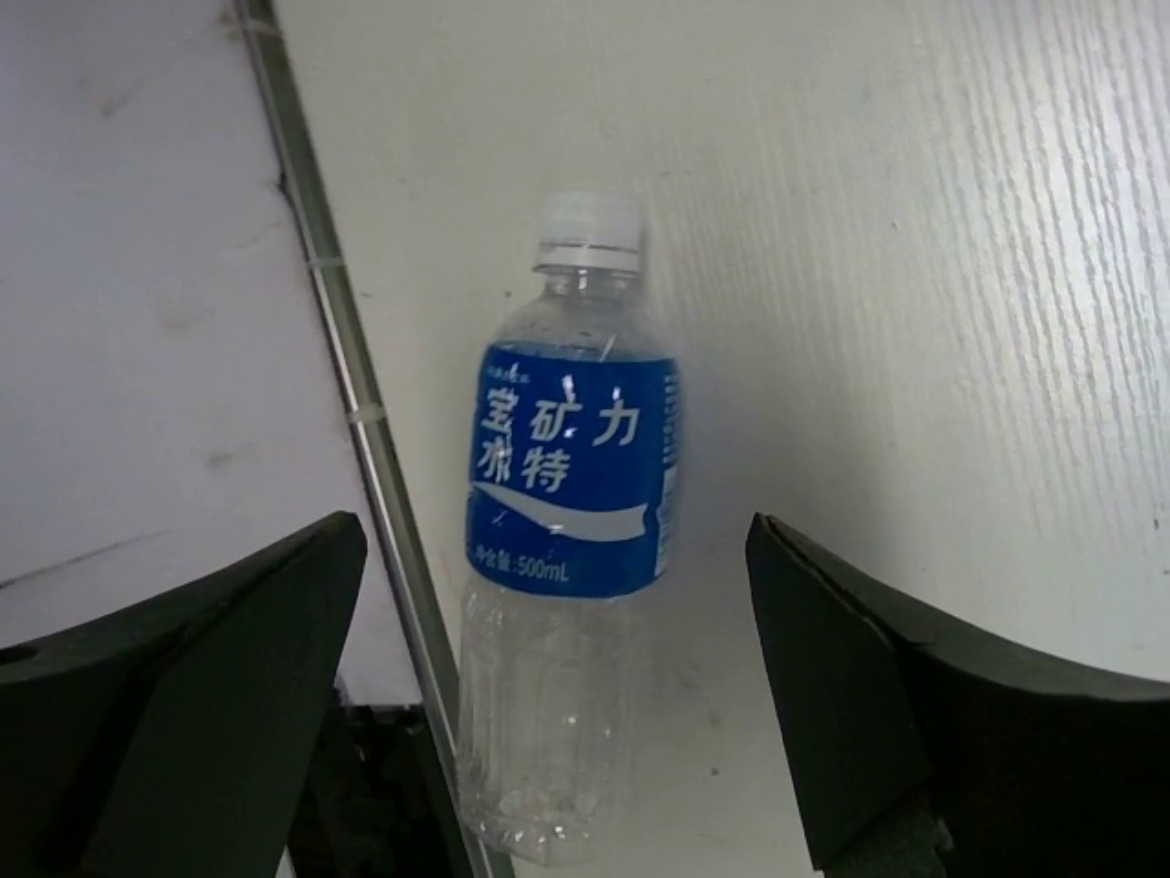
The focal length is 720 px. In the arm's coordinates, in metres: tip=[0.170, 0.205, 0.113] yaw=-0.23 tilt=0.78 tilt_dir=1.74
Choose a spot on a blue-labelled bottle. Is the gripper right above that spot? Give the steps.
Blue-labelled bottle: at (574, 434)
Going straight down, the gripper lands at: (634, 476)
Error right in the image ≈ -0.014 m
Error up in the image ≈ 0.012 m
Image right, in the arm's axes = (cos(yaw), sin(yaw)) = (cos(-0.23), sin(-0.23)) = (0.974, -0.228)
Image up, in the arm's axes = (-sin(yaw), cos(yaw)) = (0.228, 0.974)
Move = error right * image right + error up * image up = -0.014 * (0.974, -0.228) + 0.012 * (0.228, 0.974) = (-0.011, 0.015) m
Goal = tip + move = (0.170, 0.205) + (-0.011, 0.015) = (0.159, 0.220) m
Distance to move = sqrt((-0.011)^2 + 0.015^2) = 0.019 m
Lined up (within 0.02 m)? 0.019 < 0.02, so yes
